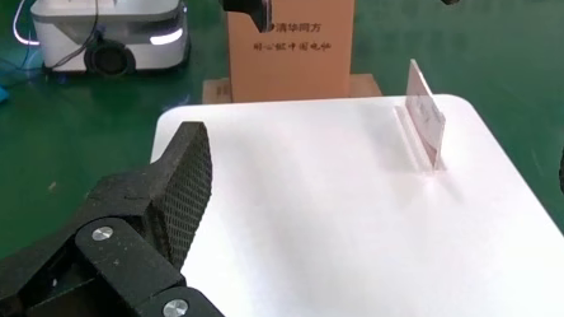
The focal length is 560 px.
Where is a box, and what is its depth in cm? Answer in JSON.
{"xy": [292, 60], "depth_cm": 200.8}
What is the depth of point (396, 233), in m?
0.761
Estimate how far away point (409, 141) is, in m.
0.931
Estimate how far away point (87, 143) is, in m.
2.023
